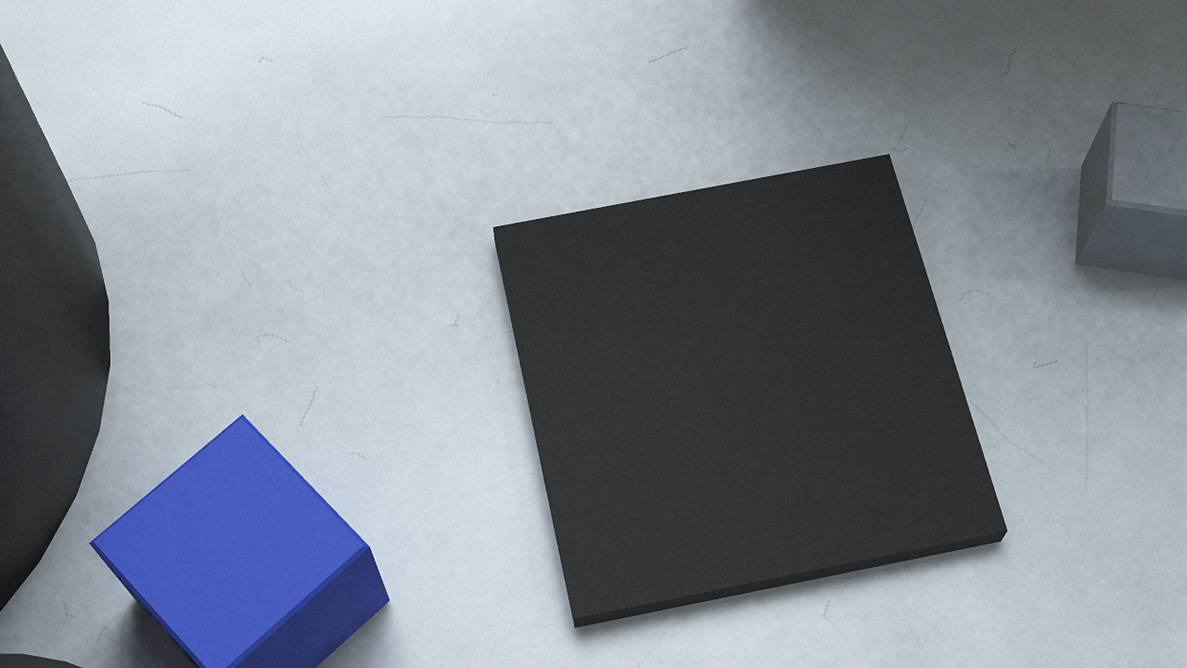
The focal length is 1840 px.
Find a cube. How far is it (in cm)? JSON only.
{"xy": [244, 559], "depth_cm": 37.9}
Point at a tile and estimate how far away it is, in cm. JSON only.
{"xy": [741, 390], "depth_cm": 43.0}
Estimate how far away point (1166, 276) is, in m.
0.449
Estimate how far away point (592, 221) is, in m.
0.448
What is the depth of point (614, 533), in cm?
41.6
